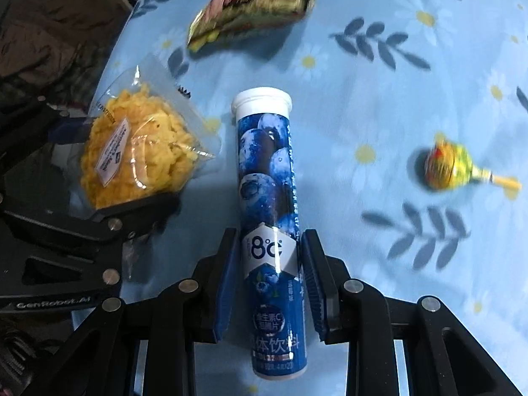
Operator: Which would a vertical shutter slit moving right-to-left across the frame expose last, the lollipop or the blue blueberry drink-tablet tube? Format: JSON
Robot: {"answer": "the blue blueberry drink-tablet tube"}
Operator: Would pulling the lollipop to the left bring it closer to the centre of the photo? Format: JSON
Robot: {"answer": "yes"}
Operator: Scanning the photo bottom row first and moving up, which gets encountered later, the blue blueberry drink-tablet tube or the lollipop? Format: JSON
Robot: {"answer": "the lollipop"}
